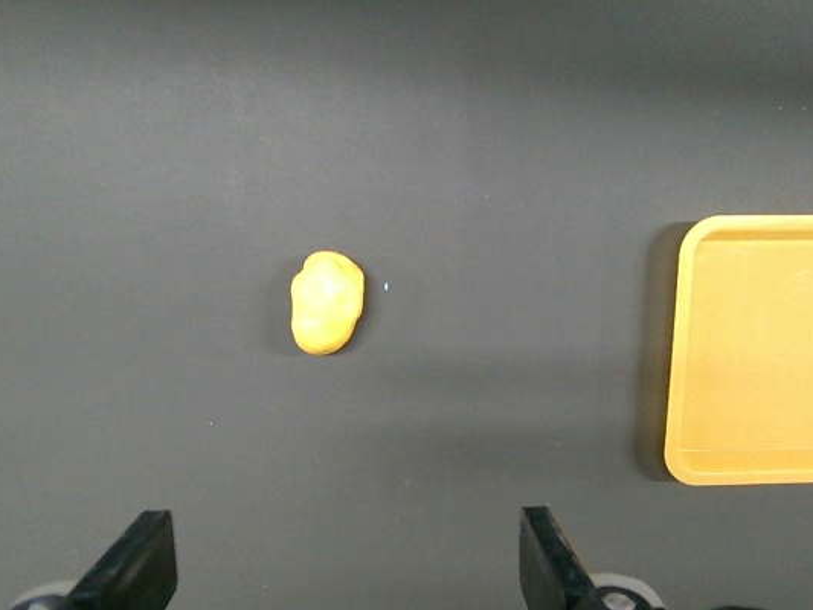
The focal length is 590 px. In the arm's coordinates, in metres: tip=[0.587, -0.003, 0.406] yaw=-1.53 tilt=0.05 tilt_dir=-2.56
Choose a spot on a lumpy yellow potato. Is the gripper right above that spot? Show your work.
Lumpy yellow potato: at (328, 285)
Where the gripper would land: (363, 331)
Error right in the picture ≈ -0.028 m
Error up in the picture ≈ 0.048 m
Picture right, in the arm's axes = (cos(yaw), sin(yaw)) = (cos(-1.53), sin(-1.53)) = (0.041, -0.999)
Picture up, in the arm's axes = (-sin(yaw), cos(yaw)) = (0.999, 0.041)
Move = error right · picture right + error up · picture up = -0.028 · (0.041, -0.999) + 0.048 · (0.999, 0.041) = (0.047, 0.030) m
New position = tip + move = (0.587, -0.003) + (0.047, 0.030) = (0.634, 0.027) m
Distance to move = √(0.047² + 0.030²) = 0.056 m
Lined up (within 0.02 m)? 0.056 ≥ 0.02, so no
